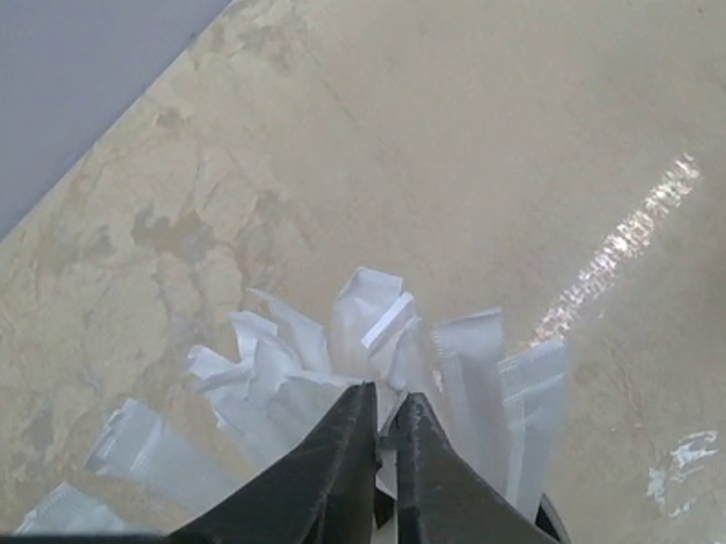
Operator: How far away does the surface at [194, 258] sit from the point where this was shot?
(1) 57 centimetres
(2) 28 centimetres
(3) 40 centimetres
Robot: 3
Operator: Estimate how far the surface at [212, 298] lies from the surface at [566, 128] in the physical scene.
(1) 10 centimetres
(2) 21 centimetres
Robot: 2
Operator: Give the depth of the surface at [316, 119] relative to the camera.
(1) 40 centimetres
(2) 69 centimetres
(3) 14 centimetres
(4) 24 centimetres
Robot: 1
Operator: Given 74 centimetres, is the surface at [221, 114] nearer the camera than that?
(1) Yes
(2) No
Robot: 1
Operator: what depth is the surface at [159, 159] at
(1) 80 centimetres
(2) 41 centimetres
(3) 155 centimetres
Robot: 2
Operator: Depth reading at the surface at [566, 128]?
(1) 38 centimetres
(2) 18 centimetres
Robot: 1
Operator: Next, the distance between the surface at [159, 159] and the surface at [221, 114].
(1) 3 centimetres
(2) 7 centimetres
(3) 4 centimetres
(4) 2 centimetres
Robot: 3
